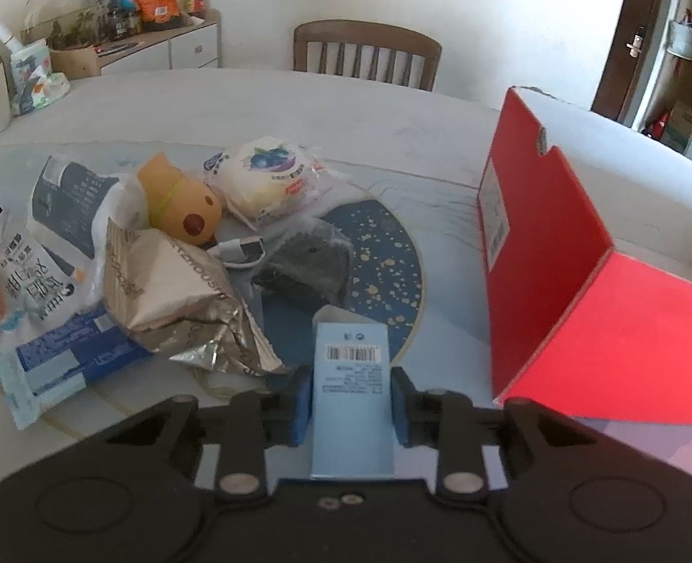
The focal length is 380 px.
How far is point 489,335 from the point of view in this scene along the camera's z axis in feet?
0.719

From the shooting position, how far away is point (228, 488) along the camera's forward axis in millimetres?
55

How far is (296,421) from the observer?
0.099m

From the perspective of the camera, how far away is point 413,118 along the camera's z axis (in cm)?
45.6

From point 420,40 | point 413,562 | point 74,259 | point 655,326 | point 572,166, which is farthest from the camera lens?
point 420,40

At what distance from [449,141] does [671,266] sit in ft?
0.976

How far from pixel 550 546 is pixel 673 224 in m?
0.406

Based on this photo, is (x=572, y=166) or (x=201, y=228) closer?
(x=201, y=228)

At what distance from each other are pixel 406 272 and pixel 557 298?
0.401 ft

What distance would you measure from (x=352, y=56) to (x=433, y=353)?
3.814 ft

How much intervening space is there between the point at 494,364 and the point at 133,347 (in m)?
0.197

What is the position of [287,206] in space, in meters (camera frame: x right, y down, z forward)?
(-0.042, -0.054, 0.267)

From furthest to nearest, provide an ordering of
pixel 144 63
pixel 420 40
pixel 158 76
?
pixel 420 40, pixel 144 63, pixel 158 76

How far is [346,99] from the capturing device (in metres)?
0.484

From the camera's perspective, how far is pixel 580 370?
0.492 feet

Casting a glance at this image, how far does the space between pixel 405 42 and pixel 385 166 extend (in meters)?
0.889

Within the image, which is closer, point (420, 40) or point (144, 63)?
point (144, 63)

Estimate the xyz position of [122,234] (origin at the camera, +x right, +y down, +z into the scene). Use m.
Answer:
(-0.114, -0.024, 0.167)

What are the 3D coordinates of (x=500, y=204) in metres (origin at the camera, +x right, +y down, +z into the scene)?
(0.109, -0.055, 0.250)

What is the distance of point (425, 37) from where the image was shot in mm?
954

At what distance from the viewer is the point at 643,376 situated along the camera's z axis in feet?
0.472

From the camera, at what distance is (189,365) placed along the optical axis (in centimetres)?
18.5

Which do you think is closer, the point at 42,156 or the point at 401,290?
the point at 401,290
